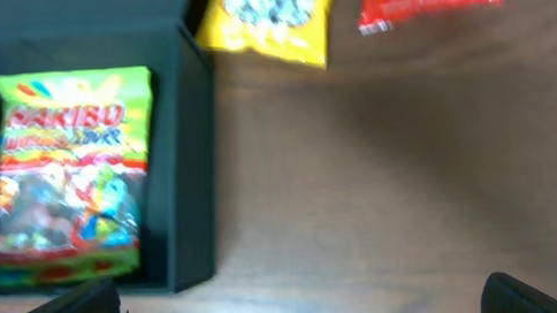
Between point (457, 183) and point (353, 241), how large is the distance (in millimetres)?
95

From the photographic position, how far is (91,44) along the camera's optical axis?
0.933 ft

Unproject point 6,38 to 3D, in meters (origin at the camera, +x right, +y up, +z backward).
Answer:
(-0.193, 0.084, -0.274)

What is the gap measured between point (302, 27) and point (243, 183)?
0.139 meters

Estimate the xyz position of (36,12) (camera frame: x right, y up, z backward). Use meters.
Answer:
(-0.179, 0.107, -0.286)

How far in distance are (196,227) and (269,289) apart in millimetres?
79

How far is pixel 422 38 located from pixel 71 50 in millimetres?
284

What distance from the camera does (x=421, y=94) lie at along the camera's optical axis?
1.015ft

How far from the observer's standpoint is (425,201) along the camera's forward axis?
291 mm

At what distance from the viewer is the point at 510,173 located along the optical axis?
28.7 cm

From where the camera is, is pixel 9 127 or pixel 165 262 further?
pixel 9 127

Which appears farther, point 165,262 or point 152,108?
point 152,108

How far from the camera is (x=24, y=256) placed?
0.297 meters

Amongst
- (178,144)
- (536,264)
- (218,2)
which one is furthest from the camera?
(218,2)

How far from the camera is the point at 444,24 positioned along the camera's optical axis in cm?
31.9

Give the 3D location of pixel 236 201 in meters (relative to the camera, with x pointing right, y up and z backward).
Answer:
(-0.035, -0.038, -0.312)

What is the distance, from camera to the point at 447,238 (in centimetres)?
28.3

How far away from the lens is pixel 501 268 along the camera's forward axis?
27.4 cm

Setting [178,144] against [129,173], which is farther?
[129,173]

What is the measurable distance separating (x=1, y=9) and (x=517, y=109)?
1.353ft

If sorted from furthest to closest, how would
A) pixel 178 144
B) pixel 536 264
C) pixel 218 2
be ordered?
pixel 218 2, pixel 536 264, pixel 178 144

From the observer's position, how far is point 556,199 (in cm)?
27.8

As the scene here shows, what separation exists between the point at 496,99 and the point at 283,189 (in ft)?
0.625
